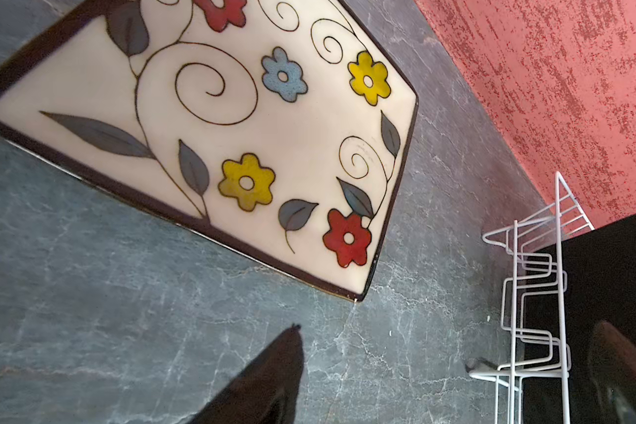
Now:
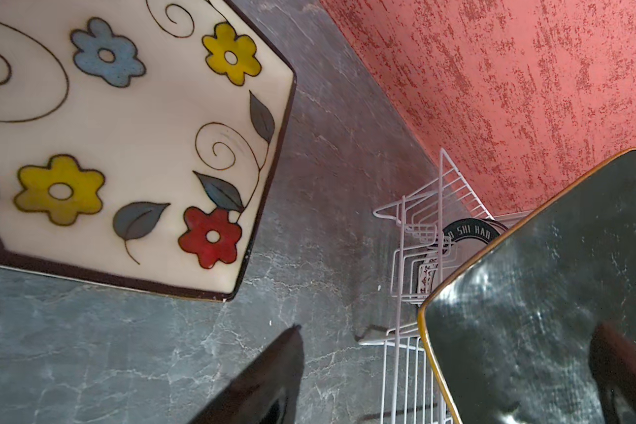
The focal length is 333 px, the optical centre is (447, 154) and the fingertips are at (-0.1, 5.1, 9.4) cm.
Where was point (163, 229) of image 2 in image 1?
[312, 226]
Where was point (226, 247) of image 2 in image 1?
[358, 250]
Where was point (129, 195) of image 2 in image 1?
[291, 192]
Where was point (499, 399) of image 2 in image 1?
out of view
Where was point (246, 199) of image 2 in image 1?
[375, 207]
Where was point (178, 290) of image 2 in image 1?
[320, 282]
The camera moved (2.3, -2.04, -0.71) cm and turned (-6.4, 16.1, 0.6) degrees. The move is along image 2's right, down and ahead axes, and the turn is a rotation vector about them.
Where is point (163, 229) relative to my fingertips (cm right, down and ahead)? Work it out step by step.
Match in image 1: (312, 226)
Lens distortion: small
With the camera's turn undone = (312, 226) rotated by (6.4, -16.1, -0.6) degrees = (190, 199)
Shift in y = 199 − 229 = -30 px
Pixels from centre = 199 − 154 = 45 px
Depth = (focal length × move down − pixels from centre × move ahead) ÷ shift = (333 × (-2.04) − 45 × (-0.71)) ÷ (-30) = (-679.32 − (-31.95)) ÷ (-30) = -647.37 ÷ (-30) = 21.6 cm
Right of the camera ≈ -18.5 cm
Down from the camera ≈ 4.6 cm
From the fingertips = (right, down, depth) − fingertips = (-18.5, 4.6, 21.6) − (-0.1, 5.1, 9.4) = (-18.4, -0.5, 12.2) cm
Would closing now pinch that exact spot? no
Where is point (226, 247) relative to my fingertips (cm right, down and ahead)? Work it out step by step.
Match in image 1: (358, 250)
Lens distortion: small
With the camera's turn undone = (358, 250) rotated by (6.4, -16.1, -0.6) degrees = (252, 221)
Shift in x = 252 − 226 = 26 px
Pixels from centre = 252 − 447 = -195 px
Depth = (focal length × move right − pixels from centre × move ahead) ÷ shift = (333 × 2.3 − (-195) × (-0.71)) ÷ 26 = (765.9 − 138.45) ÷ 26 = 627.45 ÷ 26 = 24.1 cm
Right of the camera ≈ -16.0 cm
Down from the camera ≈ 6.3 cm
From the fingertips = (right, down, depth) − fingertips = (-16.0, 6.3, 24.1) − (-0.1, 5.1, 9.4) = (-15.9, 1.2, 14.7) cm
Would closing now pinch that exact spot? no
